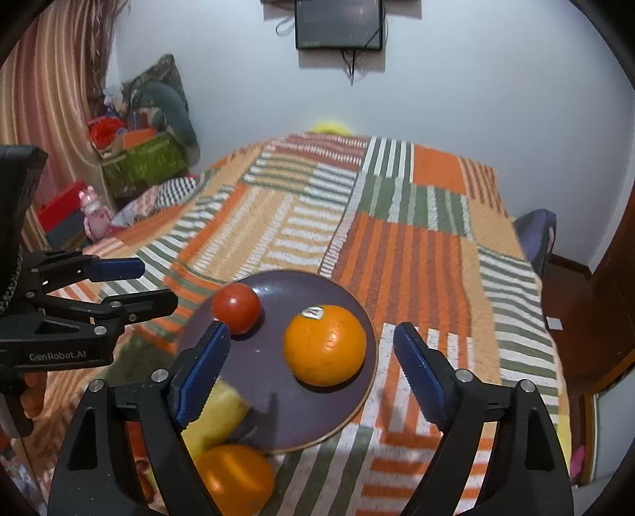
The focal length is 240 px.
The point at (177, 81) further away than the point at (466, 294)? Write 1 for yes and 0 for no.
1
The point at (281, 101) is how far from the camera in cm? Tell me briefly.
Looks like 106.2cm.
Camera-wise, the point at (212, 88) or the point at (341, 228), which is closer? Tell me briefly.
Should be the point at (341, 228).
